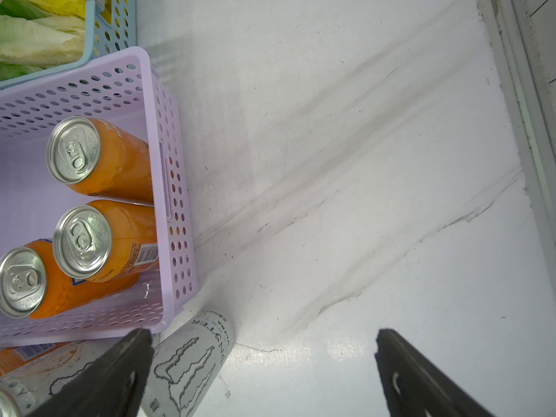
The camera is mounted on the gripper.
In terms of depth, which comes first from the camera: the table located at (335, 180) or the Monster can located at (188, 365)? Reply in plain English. Should be the Monster can.
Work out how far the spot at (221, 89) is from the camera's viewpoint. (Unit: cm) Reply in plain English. It's 29.5 centimeters away.
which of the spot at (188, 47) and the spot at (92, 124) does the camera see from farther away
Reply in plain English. The more distant is the spot at (188, 47).
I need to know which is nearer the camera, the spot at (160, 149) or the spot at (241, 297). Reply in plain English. Should be the spot at (160, 149).
